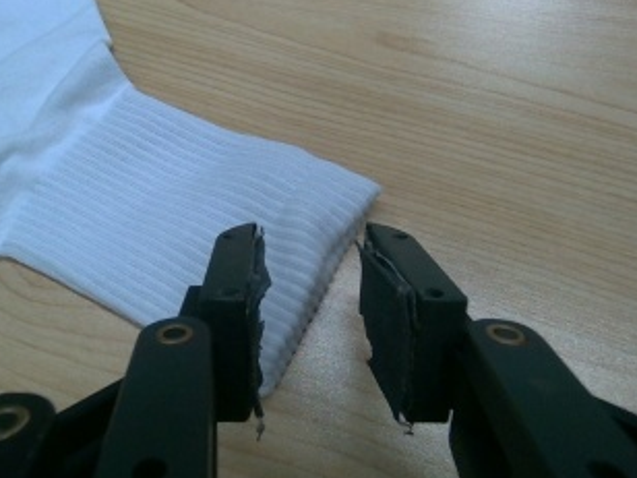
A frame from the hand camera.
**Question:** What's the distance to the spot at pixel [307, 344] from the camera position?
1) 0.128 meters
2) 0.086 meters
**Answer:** 1) 0.128 meters

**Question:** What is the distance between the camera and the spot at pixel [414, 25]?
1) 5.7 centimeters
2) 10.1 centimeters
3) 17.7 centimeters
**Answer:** 3) 17.7 centimeters

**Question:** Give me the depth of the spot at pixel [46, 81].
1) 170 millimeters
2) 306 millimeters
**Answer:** 1) 170 millimeters

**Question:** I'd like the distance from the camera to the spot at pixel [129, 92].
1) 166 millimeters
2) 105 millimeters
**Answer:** 1) 166 millimeters

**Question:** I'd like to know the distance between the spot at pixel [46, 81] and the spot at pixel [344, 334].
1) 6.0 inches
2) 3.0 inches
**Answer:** 1) 6.0 inches

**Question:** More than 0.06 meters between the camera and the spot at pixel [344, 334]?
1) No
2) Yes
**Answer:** 2) Yes

